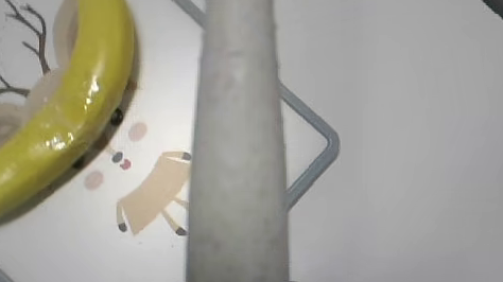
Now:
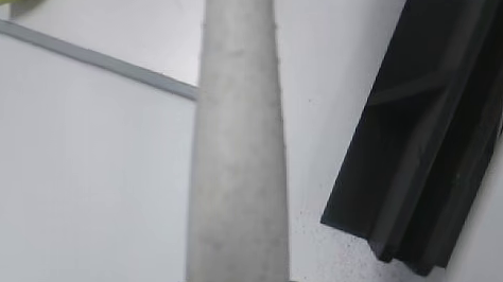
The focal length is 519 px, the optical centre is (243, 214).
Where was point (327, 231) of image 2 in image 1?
out of view
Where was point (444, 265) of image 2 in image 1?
out of view
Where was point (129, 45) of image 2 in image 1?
out of view
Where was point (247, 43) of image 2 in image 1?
moved
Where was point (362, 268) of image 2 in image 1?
out of view
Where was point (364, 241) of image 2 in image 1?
out of view
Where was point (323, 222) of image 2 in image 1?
out of view
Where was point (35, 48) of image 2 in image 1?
out of view
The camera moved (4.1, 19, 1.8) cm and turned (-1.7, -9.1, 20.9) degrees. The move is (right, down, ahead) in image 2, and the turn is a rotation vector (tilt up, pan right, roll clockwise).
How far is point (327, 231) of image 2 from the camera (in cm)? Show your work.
In image 1: out of view, so can't triangulate
Depth by eye ~ 32.8 cm
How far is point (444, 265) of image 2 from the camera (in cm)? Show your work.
In image 1: out of view, so can't triangulate
Depth by eye ~ 31.3 cm
